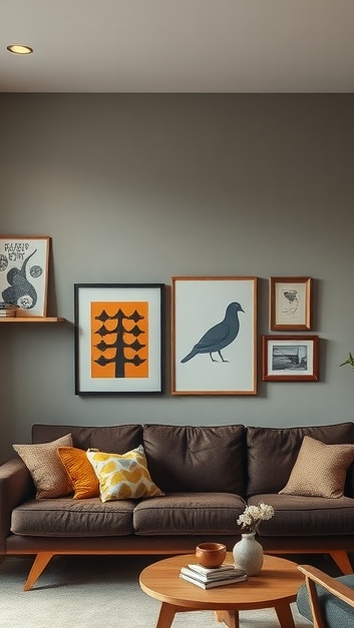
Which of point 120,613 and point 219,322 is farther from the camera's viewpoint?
point 219,322

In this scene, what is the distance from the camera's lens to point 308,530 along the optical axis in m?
4.02

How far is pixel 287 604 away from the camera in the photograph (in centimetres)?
309

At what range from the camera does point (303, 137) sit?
5.17 meters

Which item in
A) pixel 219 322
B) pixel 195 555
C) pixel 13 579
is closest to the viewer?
pixel 195 555

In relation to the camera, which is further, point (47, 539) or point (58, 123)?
point (58, 123)

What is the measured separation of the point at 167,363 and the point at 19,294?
1059 mm

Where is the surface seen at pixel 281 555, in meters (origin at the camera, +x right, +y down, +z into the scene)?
(0.59, 1.36, 4.26)

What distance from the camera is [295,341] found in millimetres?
5079

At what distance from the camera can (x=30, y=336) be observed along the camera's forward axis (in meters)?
5.17

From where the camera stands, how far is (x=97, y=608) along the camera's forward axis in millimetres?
3817

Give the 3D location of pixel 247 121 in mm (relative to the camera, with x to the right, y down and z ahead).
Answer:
(459, -1243, 5191)

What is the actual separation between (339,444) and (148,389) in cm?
129

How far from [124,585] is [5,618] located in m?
0.76

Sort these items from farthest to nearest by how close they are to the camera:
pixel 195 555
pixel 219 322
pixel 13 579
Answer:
pixel 219 322, pixel 13 579, pixel 195 555

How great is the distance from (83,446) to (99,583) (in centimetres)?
87

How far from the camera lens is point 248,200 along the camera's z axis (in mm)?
5162

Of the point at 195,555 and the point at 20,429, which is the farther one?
the point at 20,429

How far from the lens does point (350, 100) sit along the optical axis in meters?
5.18

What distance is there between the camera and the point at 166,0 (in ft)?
12.3

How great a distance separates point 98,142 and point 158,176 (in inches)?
17.6

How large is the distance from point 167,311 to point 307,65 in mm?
1709

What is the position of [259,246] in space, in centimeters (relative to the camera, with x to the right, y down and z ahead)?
(54, -43, 514)
